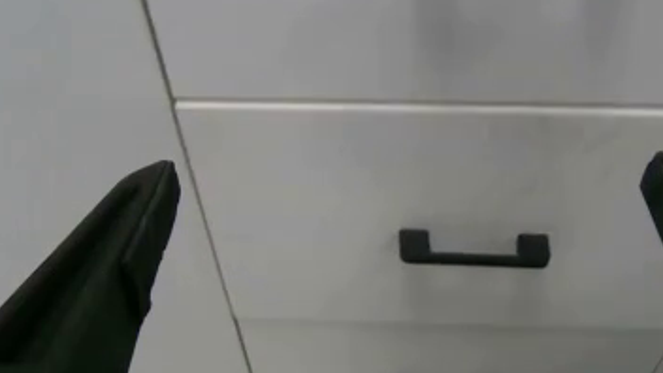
how much behind the spot at pixel (428, 104) is the spot at pixel (341, 358)
(in cm) Reply in plain English.
The distance from the camera to the spot at pixel (341, 358) exceeds that to the spot at pixel (428, 104) by 17.9 centimeters.
Say whether the spot at pixel (61, 53) sits closer to the lens than the spot at pixel (64, 200) does. Return a boolean.
True
camera to the spot at pixel (194, 49) longer than camera to the spot at pixel (581, 221)? Return a boolean.
False
Depth of the spot at pixel (136, 10) from the viewer, in cm? Reply in plain English.
The camera sees the spot at pixel (136, 10) at a depth of 33.0 centimeters.
